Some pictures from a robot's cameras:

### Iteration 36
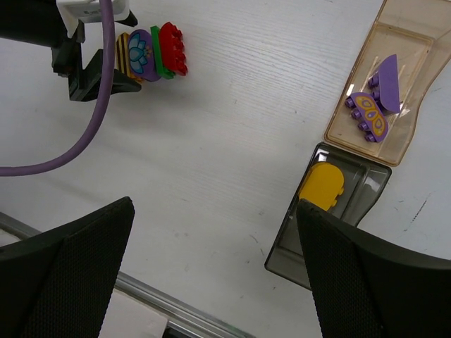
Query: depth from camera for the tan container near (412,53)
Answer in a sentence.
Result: Its depth is about 0.321 metres.
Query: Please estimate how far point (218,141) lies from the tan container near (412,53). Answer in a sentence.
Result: It's about 0.260 metres.
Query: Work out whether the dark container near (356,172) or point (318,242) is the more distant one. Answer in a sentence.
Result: It would be the dark container near (356,172).

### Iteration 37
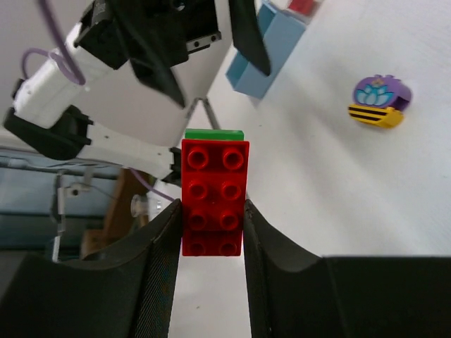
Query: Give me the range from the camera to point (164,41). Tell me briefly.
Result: Approximately 0.270 metres.
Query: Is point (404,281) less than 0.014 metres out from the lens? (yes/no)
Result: No.

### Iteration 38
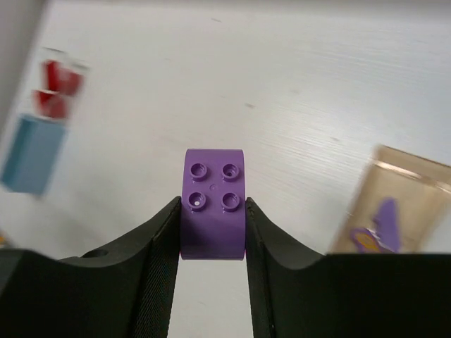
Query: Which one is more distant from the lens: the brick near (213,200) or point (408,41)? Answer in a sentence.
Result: The more distant is point (408,41).
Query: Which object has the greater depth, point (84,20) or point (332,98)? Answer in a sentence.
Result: Point (84,20) is farther.
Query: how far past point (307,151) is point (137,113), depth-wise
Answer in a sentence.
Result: It's 0.163 metres deeper.

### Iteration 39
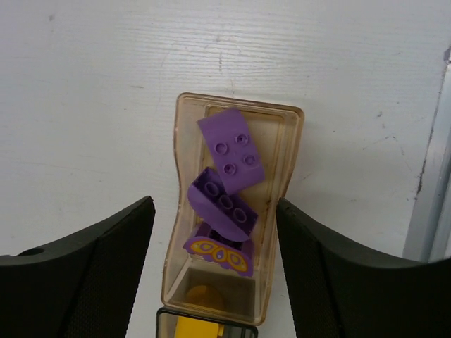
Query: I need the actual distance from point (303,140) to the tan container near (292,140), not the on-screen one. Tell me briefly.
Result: Around 0.013 metres.
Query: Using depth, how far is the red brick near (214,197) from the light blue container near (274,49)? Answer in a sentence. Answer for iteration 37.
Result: The distance is about 0.486 metres.
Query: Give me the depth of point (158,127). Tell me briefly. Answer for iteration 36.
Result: Roughly 0.410 metres.

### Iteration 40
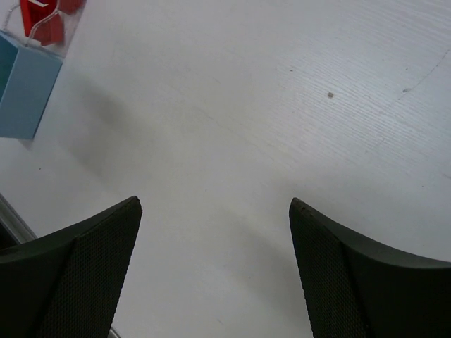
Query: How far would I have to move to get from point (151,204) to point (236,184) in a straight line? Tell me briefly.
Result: Estimated: 0.144 metres.
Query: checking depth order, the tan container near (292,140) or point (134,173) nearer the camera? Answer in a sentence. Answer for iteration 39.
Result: The tan container near (292,140) is the nearer one.
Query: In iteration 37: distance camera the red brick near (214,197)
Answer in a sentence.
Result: It's roughly 0.135 metres from the lens.
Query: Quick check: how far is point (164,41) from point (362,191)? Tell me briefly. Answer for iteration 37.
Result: Estimated: 0.314 metres.
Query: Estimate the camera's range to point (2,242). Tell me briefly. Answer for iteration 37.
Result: Approximately 3.939 metres.
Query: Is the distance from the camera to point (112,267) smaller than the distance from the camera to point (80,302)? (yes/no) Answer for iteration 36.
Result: No.
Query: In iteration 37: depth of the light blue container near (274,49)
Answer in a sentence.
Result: It's roughly 0.536 metres from the lens.
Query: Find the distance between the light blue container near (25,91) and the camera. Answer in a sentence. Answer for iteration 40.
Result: The depth is 0.474 metres.
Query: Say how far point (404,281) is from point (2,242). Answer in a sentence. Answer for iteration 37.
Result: It comes to 5.174 metres.
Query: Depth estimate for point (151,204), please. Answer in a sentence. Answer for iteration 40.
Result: Its depth is about 0.422 metres.
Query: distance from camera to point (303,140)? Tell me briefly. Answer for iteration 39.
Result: Around 0.234 metres.
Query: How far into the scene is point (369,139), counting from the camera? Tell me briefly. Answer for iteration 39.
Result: Approximately 0.226 metres.
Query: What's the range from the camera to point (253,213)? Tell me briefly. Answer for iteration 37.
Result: Approximately 0.118 metres.
